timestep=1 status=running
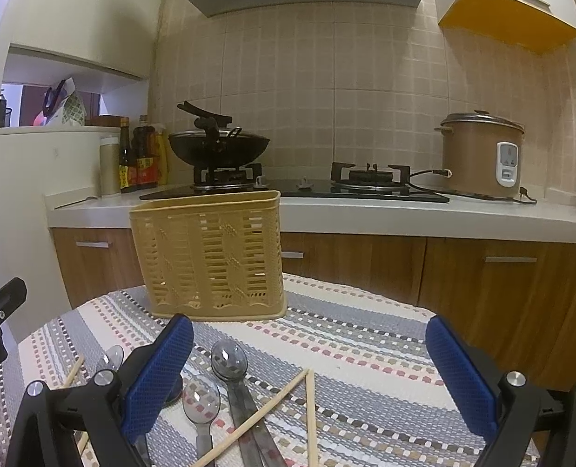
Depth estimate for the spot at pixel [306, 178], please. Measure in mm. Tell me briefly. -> Roughly 1070 mm from the viewpoint.
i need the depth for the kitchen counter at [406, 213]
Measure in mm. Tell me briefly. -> 464 mm from the camera.
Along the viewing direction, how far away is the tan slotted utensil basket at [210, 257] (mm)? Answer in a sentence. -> It's about 319 mm away.
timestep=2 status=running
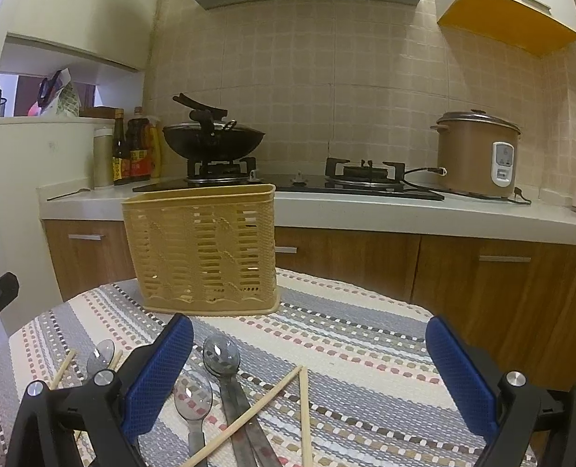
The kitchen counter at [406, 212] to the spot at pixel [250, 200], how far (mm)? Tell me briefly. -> 296 mm or so.
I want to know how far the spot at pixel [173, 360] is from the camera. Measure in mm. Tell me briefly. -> Approximately 91 mm.
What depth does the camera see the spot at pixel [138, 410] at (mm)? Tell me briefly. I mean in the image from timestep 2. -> Roughly 63 mm.
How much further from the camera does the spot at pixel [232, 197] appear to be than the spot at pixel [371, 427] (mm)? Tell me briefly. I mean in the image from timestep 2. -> 122 mm farther.
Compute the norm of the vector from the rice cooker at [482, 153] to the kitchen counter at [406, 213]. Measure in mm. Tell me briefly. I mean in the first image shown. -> Estimated: 405 mm.
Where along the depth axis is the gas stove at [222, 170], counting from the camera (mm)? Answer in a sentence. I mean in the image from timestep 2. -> It's roughly 802 mm from the lens.
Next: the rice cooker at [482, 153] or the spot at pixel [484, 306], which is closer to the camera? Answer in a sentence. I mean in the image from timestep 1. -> The closer one is the spot at pixel [484, 306].
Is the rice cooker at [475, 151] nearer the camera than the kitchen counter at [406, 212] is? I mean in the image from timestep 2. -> No
